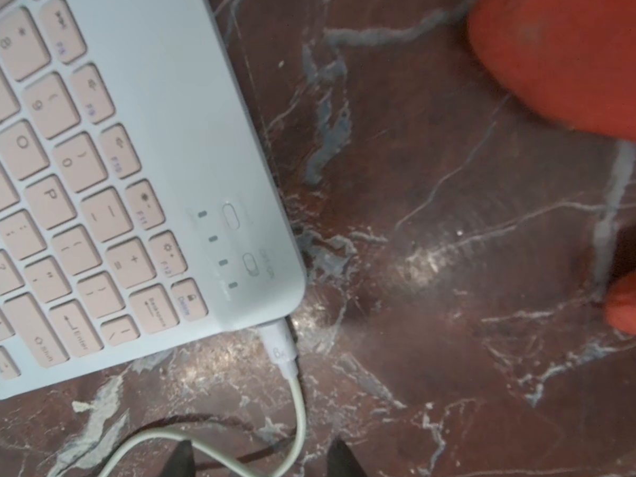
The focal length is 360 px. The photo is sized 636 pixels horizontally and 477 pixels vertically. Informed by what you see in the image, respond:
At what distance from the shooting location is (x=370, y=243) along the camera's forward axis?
0.389 ft

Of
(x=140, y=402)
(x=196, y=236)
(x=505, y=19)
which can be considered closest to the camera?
(x=505, y=19)

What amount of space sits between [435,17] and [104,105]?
0.310 ft

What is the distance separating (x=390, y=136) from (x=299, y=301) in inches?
2.18

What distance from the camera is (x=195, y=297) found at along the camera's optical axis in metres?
0.12

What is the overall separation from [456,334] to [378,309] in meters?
0.03

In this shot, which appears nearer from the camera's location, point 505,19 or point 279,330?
point 505,19

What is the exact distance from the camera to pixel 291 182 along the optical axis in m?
0.11

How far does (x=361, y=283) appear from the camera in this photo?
123 millimetres

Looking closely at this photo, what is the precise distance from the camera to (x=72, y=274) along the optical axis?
0.375ft

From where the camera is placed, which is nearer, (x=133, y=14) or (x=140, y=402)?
(x=133, y=14)

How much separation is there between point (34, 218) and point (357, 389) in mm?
130

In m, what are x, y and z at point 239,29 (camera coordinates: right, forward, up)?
(-0.022, 0.099, 0.054)

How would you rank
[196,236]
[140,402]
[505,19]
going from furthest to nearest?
[140,402]
[196,236]
[505,19]

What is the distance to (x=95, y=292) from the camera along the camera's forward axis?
4.58 inches

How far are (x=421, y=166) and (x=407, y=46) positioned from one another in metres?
0.03

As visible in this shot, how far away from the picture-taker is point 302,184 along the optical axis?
0.11 m

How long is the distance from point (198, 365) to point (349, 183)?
0.09 metres

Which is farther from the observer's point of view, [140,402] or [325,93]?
[140,402]

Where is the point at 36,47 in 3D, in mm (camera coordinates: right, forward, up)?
(-82, 94, 52)

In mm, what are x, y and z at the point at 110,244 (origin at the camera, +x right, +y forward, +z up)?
(-72, 113, -2)

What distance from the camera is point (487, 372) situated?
133 mm

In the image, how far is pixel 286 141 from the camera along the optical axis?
0.11 meters
